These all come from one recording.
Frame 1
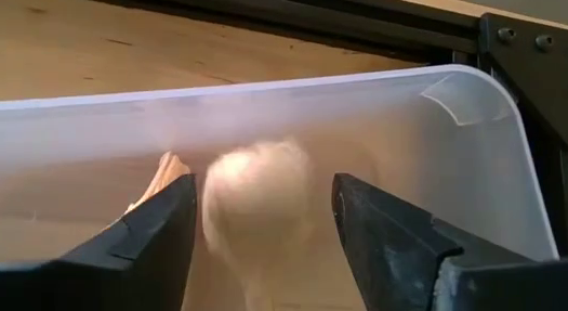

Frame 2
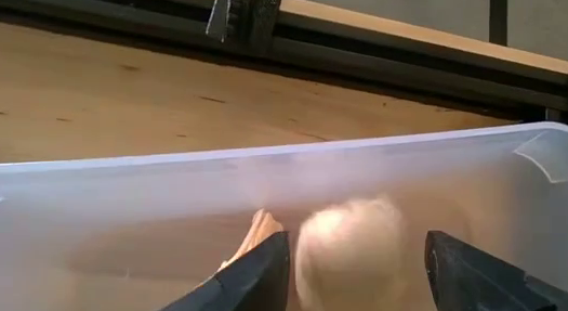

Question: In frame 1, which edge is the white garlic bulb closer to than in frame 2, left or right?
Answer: left

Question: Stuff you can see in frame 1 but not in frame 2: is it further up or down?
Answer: down

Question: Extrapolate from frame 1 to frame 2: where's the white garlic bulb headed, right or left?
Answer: right

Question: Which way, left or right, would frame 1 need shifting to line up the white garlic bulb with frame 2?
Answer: right

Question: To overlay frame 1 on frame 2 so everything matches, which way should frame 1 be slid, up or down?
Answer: down

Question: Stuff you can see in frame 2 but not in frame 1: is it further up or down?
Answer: up

